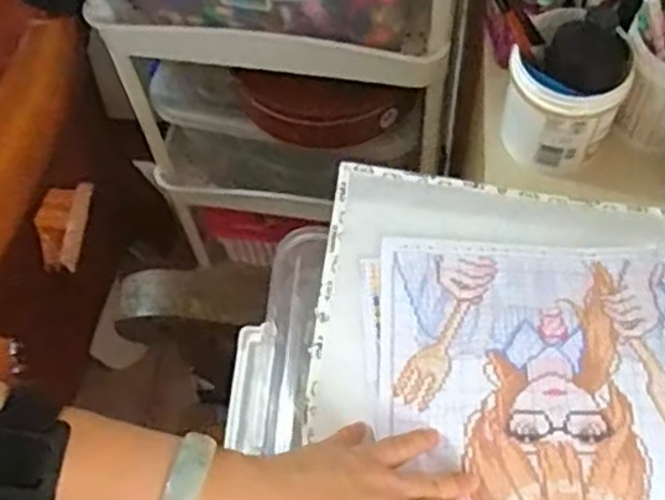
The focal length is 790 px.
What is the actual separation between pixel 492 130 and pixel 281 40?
22.7 centimetres

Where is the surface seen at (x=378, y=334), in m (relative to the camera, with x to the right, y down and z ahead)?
(0.030, 0.054, 0.500)

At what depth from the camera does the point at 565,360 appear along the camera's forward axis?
0.484m

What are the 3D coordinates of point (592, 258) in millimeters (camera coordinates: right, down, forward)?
(178, 5, 527)

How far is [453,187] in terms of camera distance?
1.861 ft

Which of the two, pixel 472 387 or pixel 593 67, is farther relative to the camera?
pixel 593 67

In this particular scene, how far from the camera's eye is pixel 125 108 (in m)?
1.412

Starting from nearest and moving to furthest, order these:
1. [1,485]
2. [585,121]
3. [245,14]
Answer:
[1,485] < [585,121] < [245,14]

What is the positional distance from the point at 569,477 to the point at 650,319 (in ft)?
0.408

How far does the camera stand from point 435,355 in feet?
1.616

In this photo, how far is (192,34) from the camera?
822 mm

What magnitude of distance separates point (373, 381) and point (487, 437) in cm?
7.7

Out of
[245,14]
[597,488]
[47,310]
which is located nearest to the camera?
[597,488]

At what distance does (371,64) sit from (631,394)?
45.9 cm

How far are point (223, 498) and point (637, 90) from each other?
48.9 cm

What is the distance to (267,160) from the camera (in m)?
1.050

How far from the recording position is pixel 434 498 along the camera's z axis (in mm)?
404

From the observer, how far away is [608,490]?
0.437 m

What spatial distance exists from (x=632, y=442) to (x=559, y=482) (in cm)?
5.3

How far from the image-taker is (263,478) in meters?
0.357

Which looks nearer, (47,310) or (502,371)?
(502,371)

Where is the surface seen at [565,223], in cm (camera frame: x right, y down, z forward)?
(16.5, -1.9, 54.9)
